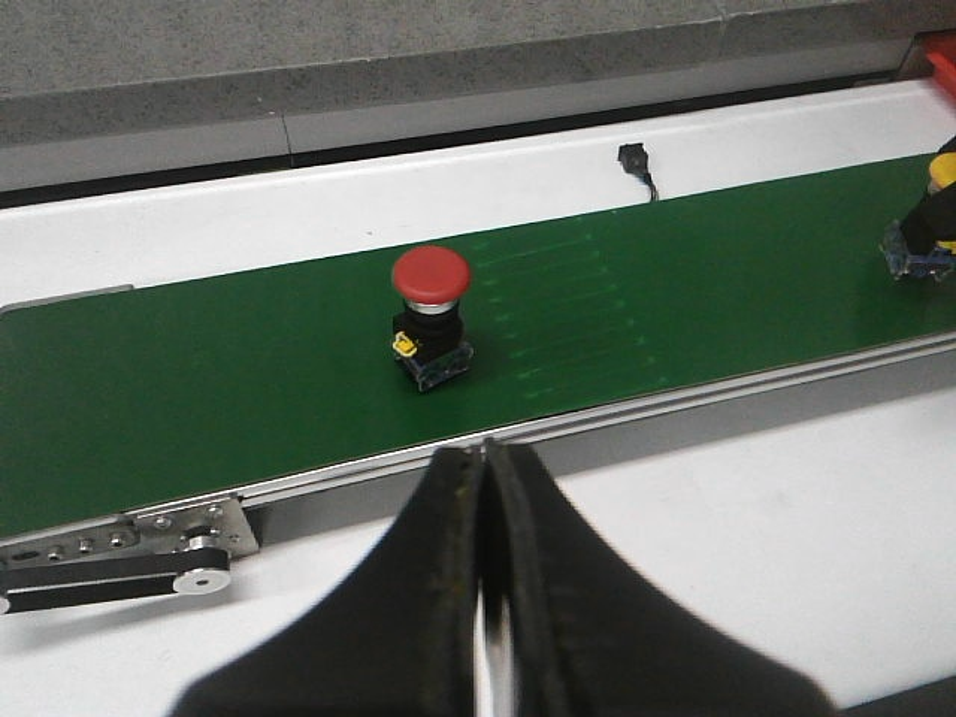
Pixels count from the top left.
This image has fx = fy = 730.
Which of the red button at [429, 275] or the small black connector at [632, 156] would a right-to-left scan of the image pass over first?
=> the small black connector
If the red button at [429, 275] were put where the small black connector at [632, 156] is and the small black connector at [632, 156] where the red button at [429, 275] is, would the small black connector at [632, 156] be moving away from the camera?
=> no
Filling the blank in 'the red button at [429, 275] is to the ___ of the small black connector at [632, 156]', which word makes it true, left or right?
=> left
Rebuilding this photo as paper cutout layers, should the red button at [429, 275] be placed behind the small black connector at [632, 156]?
=> no
